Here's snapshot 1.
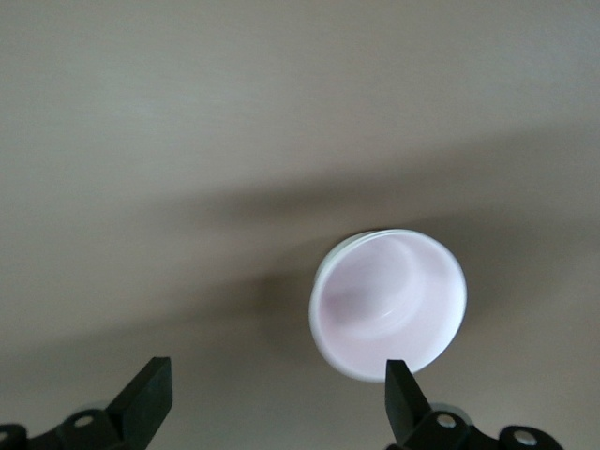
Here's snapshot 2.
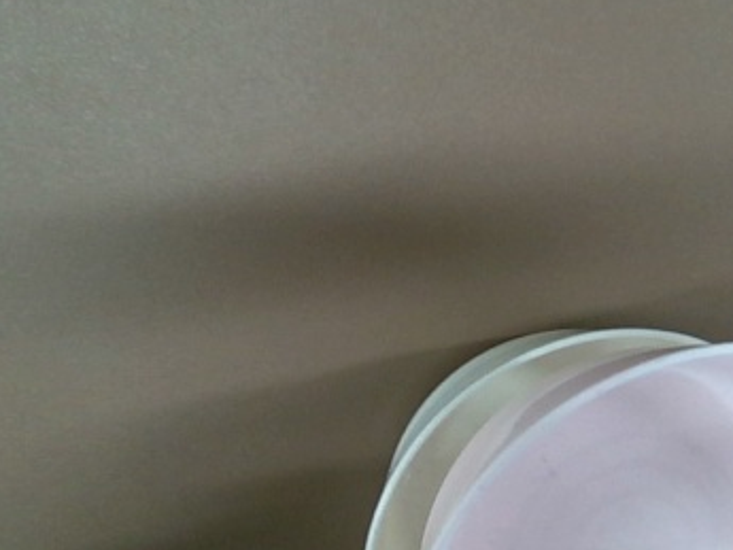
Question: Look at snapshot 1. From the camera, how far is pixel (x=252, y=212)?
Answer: Pixel (x=252, y=212) sits about 29.9 cm away.

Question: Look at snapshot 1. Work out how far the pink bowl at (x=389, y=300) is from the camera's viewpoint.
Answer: Roughly 32.3 cm.

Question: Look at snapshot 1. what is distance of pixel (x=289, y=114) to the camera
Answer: Pixel (x=289, y=114) sits about 28.7 cm away.

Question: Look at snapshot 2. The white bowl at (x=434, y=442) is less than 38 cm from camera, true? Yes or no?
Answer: yes

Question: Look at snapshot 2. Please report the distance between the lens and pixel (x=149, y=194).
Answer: I'd estimate 21.2 cm.

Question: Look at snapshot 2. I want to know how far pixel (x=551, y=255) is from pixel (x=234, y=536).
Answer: I get 11.7 cm.

